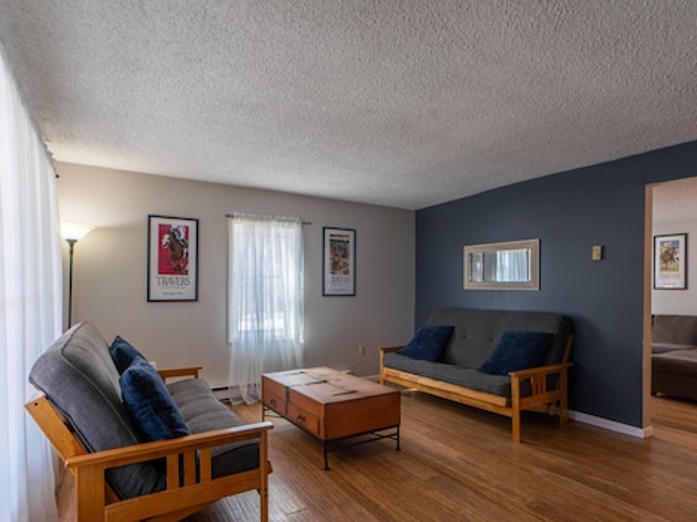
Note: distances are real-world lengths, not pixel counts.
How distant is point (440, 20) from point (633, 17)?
759 mm

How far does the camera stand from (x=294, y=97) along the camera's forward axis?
8.28ft

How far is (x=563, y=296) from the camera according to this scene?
389cm

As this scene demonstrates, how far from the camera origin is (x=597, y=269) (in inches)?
141

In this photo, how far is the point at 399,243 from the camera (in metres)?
5.88

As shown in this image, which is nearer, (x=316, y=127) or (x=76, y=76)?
(x=76, y=76)

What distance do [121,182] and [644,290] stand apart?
4759mm

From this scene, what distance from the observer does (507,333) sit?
391 centimetres

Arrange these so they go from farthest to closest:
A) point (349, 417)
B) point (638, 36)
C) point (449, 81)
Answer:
point (349, 417) → point (449, 81) → point (638, 36)

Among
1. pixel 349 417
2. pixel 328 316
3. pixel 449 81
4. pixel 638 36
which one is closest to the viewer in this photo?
pixel 638 36

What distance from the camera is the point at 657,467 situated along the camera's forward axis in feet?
8.67

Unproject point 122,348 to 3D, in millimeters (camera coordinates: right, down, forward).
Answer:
(-1487, 592, 3016)

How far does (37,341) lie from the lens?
2.59 metres

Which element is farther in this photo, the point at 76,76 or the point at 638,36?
the point at 76,76

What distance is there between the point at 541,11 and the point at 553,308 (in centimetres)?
306

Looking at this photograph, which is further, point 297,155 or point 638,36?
point 297,155

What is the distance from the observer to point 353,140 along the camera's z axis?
3.21 meters

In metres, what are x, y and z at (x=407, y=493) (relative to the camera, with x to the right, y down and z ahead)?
(0.36, 1.39, 2.48)

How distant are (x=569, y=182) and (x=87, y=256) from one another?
4528mm

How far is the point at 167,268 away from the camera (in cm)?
445

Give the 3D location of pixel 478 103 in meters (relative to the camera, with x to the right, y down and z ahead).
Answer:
(0.78, -0.93, 2.48)

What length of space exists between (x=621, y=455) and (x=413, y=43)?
10.1 ft

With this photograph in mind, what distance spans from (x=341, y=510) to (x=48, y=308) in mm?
2256
